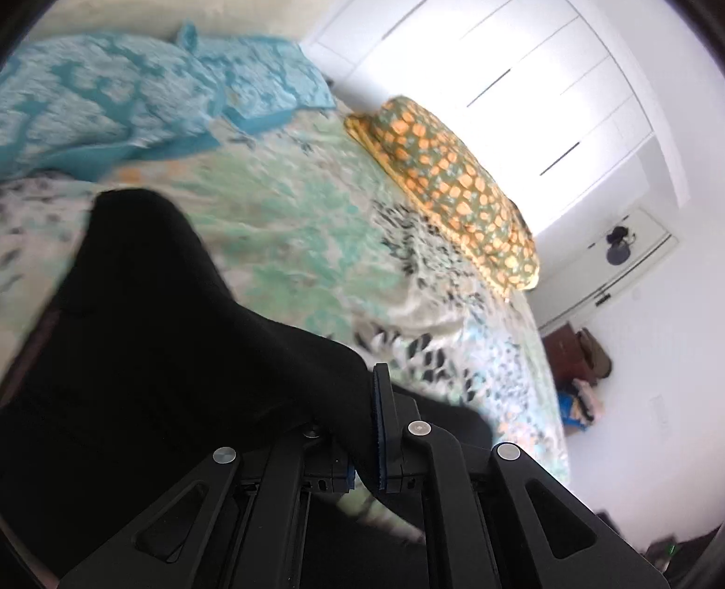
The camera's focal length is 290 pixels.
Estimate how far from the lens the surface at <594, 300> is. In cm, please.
~224.5 centimetres
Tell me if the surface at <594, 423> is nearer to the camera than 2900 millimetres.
yes
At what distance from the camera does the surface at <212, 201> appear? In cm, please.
~39.6 centimetres
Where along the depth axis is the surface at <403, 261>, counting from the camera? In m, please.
~0.720 metres
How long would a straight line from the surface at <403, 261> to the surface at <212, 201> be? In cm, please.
~47.4 centimetres
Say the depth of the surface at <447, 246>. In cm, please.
~99.9 centimetres
